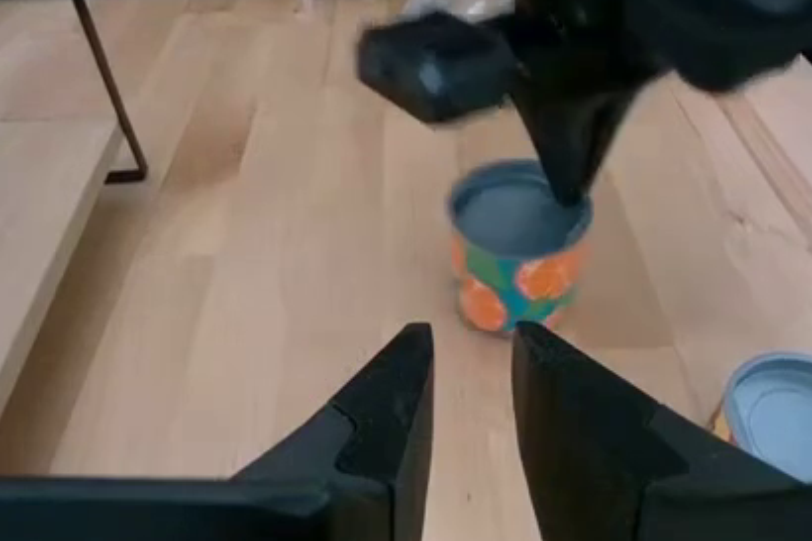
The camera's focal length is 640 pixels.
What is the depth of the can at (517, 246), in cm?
27.8
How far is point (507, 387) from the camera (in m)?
0.292
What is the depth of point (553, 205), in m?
0.301
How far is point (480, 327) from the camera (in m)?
0.315
